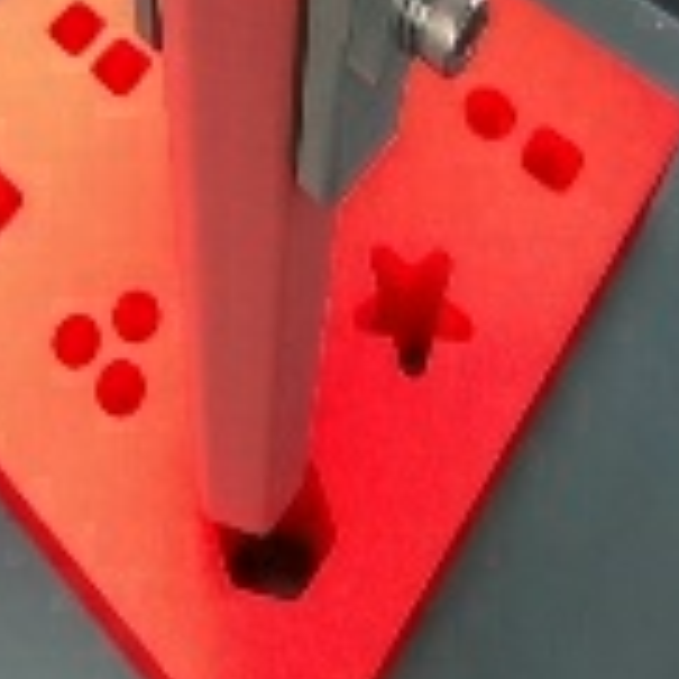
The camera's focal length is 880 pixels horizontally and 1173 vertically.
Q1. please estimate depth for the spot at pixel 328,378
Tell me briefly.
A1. Somewhere near 11 inches.

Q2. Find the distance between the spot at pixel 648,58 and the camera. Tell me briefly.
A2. I'd say 16 inches.

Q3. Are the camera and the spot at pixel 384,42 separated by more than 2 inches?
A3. yes

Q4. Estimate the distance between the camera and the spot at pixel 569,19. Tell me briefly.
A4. That's 16 inches.

